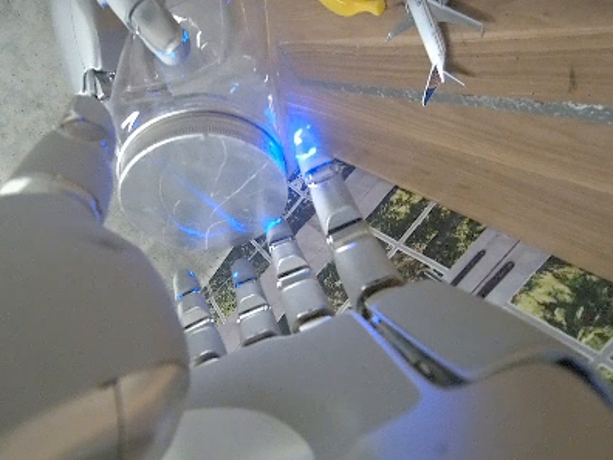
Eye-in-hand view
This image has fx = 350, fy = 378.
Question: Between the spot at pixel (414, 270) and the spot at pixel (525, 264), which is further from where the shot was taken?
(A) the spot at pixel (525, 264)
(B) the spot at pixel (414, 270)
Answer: (B) the spot at pixel (414, 270)

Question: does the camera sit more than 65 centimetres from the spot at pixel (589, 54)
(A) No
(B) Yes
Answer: (A) No

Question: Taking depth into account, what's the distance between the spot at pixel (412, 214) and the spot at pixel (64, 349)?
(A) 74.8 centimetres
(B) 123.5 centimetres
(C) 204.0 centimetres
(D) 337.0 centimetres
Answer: (A) 74.8 centimetres

